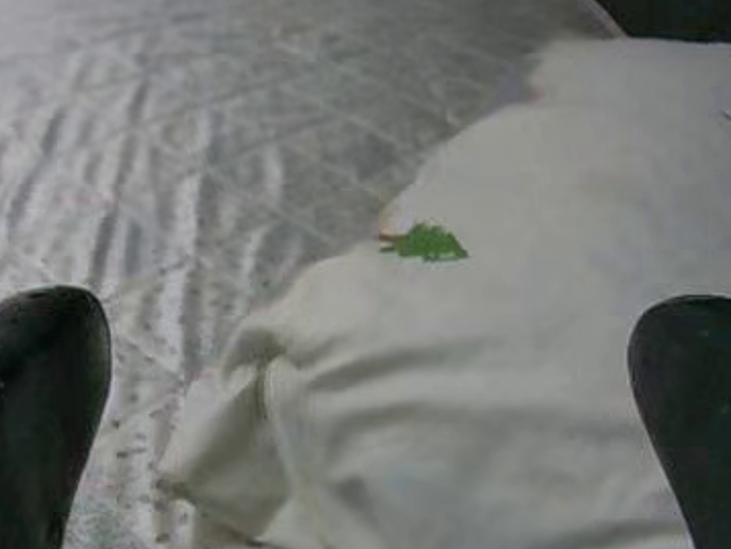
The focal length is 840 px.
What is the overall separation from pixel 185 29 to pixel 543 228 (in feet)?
2.20

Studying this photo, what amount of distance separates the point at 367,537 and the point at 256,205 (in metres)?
0.36

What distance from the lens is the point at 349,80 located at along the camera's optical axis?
37.14 inches

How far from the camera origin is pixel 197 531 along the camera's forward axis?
17.93 inches

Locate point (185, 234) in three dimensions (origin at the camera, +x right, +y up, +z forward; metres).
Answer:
(-0.147, 0.032, 0.671)

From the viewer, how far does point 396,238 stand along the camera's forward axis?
483mm

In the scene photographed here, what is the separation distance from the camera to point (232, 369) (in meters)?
0.47

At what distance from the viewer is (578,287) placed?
0.44 metres

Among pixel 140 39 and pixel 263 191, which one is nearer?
pixel 263 191

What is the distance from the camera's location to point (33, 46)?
905 mm

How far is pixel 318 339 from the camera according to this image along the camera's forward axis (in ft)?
1.44

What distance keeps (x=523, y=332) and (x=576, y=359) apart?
2.9 cm

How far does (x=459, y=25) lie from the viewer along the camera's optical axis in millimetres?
1127

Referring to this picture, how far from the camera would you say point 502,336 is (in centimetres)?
41.9

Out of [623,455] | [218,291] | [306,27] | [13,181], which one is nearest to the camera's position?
[623,455]

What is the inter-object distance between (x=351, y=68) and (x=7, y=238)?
476 millimetres

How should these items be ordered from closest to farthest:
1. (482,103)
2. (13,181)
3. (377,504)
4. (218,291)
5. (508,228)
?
(377,504) → (508,228) → (218,291) → (13,181) → (482,103)

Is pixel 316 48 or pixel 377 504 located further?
pixel 316 48

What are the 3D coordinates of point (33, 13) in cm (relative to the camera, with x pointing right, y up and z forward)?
(-39.8, 31.3, 97.5)

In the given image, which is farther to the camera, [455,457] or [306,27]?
[306,27]

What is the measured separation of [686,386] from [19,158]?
2.388ft

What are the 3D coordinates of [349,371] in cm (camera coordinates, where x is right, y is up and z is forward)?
(-0.9, -5.0, 42.9)

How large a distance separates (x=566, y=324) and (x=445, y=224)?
100 millimetres
